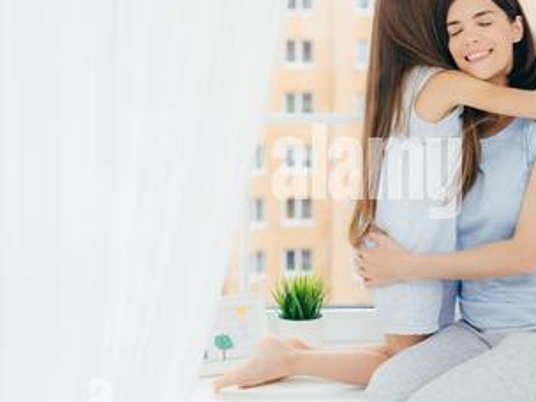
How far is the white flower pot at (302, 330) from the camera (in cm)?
196.6
